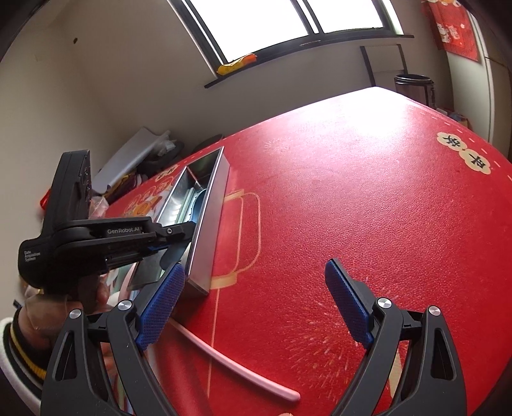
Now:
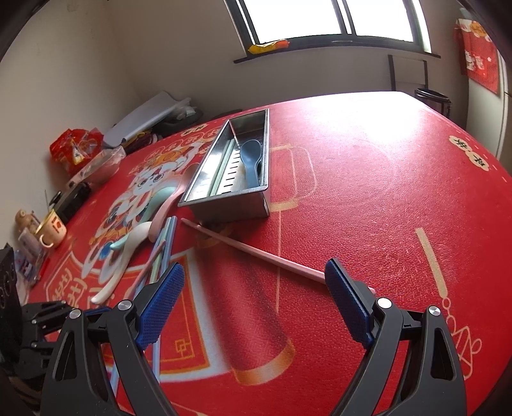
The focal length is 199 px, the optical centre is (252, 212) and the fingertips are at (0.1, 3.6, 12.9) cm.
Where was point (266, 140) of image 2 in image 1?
[206, 197]
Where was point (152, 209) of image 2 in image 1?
[120, 279]
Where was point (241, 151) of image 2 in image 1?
[194, 206]
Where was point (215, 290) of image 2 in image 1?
[164, 368]
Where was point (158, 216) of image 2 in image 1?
[124, 286]
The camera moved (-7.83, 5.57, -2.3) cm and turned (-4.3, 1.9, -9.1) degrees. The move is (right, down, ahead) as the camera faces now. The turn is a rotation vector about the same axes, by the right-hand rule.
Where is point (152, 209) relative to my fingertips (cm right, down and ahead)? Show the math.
In image 1: (120, 279)
Lens distortion: too large to triangulate
Depth by eye ≈ 27.5 cm
Right of the camera ≈ -15.2 cm
Down from the camera ≈ -0.5 cm
From the fingertips = (right, down, depth) - fingertips = (-15.2, -0.5, 27.5) - (0.1, 3.6, 12.9) = (-15.3, -4.1, 14.6) cm
Between the fingers? no
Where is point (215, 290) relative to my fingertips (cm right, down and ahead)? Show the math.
In image 1: (164, 368)
Lens distortion: too large to triangulate
Depth by eye ≈ 16.2 cm
Right of the camera ≈ -3.2 cm
Down from the camera ≈ 6.8 cm
From the fingertips = (right, down, depth) - fingertips = (-3.2, 6.8, 16.2) - (0.1, 3.6, 12.9) = (-3.3, 3.2, 3.3) cm
Between the fingers? no
